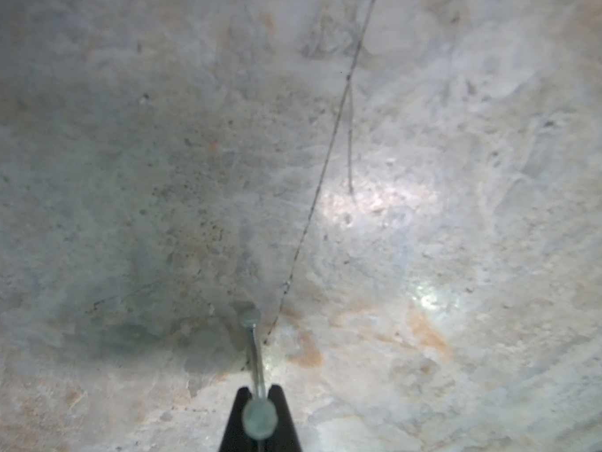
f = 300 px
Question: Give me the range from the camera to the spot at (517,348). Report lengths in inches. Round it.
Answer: Around 5 in

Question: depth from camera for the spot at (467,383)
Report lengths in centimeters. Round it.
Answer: Around 13 cm

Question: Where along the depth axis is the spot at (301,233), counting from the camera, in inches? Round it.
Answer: Around 3 in

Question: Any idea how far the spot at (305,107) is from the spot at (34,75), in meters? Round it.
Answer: Around 0.06 m

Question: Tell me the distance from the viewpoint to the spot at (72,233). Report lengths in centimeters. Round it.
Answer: Around 7 cm

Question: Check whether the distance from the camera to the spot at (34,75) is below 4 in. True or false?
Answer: True

